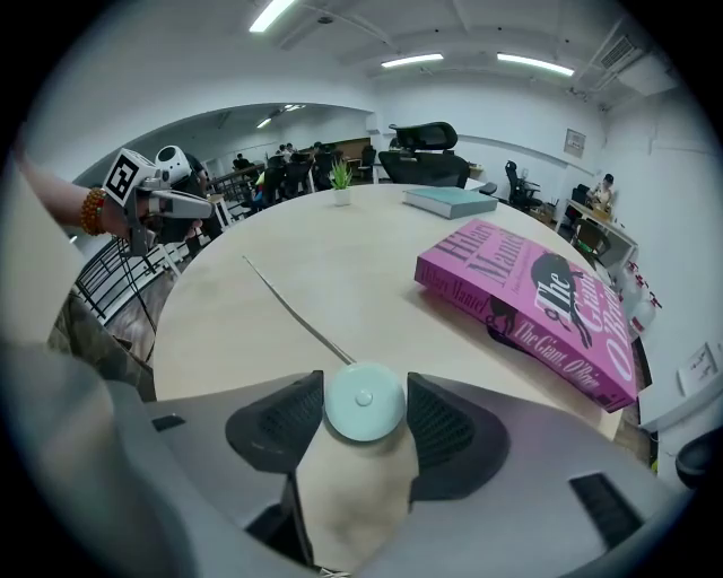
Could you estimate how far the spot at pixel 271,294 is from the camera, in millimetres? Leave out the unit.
196
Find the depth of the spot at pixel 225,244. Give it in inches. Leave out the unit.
14
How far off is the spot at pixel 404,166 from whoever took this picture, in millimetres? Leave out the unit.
735
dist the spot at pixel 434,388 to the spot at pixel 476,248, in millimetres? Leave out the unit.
159
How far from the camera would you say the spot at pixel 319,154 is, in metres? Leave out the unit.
2.54
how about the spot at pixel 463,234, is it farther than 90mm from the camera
yes
